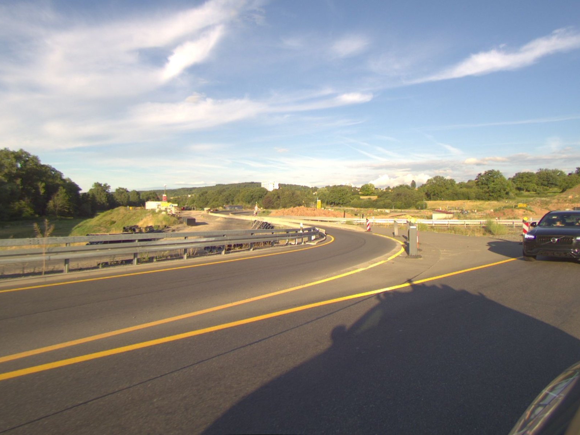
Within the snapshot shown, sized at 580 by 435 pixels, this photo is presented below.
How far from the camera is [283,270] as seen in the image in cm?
1006

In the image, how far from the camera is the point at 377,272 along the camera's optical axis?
9829 millimetres

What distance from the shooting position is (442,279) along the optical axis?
8.93 meters

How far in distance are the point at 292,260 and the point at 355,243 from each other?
9.58 m

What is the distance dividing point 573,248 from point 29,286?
49.1 ft

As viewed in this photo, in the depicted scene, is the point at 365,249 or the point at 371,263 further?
the point at 365,249

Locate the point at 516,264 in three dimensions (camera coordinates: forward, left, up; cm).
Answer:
(1201, -718, -142)

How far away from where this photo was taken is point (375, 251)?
1604 cm

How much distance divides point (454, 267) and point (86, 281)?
999 centimetres

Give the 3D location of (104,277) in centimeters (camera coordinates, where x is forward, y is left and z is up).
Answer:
(850, 452, -141)

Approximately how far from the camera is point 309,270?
1012 cm

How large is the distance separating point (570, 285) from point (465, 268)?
9.72 feet

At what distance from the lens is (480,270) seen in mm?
10333

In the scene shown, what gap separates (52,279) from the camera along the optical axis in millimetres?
7987

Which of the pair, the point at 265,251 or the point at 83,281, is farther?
the point at 265,251

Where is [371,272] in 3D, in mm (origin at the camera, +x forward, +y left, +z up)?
(9905, -2165, -1423)

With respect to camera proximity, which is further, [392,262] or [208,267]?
[392,262]

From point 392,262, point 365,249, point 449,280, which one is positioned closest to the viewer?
point 449,280

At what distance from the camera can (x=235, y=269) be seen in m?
10.1

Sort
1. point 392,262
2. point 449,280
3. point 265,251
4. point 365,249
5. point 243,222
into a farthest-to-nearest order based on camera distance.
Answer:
point 243,222
point 365,249
point 265,251
point 392,262
point 449,280

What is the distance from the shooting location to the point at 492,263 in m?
12.0

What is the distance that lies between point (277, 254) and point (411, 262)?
4988mm

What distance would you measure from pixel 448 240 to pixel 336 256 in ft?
40.5
